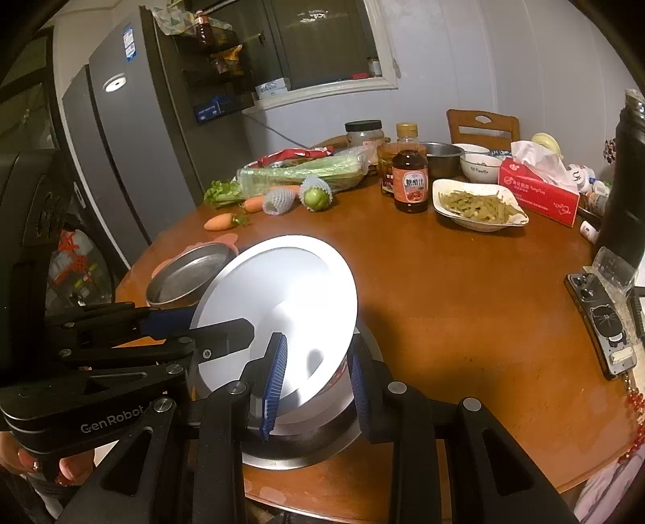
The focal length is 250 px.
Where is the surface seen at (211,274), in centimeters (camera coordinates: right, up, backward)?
(-14.7, 0.2, -32.0)

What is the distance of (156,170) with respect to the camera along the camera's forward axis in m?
0.864

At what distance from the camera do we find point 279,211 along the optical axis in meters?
0.473

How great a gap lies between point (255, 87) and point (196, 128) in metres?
0.540

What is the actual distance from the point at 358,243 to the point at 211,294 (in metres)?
0.249

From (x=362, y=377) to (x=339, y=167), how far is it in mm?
460

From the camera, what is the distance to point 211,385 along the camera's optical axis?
0.125 meters

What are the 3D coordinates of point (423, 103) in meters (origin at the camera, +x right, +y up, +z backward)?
(0.581, 0.956, -1.045)

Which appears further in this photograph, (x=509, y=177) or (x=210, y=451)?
(x=509, y=177)

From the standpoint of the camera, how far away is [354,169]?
46.7 centimetres

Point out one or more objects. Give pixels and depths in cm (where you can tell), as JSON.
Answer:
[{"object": "phone", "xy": [603, 318]}, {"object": "steel bowl", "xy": [299, 448], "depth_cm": 12.6}, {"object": "fridge", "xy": [120, 160], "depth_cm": 84.8}]

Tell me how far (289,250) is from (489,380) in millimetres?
196

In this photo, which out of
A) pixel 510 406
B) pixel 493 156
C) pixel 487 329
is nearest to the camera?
pixel 510 406

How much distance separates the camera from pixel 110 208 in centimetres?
108.1

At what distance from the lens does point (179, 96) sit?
73.7cm

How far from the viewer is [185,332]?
112 mm

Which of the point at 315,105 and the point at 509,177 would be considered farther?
the point at 315,105

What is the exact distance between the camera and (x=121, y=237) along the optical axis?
1.232 metres
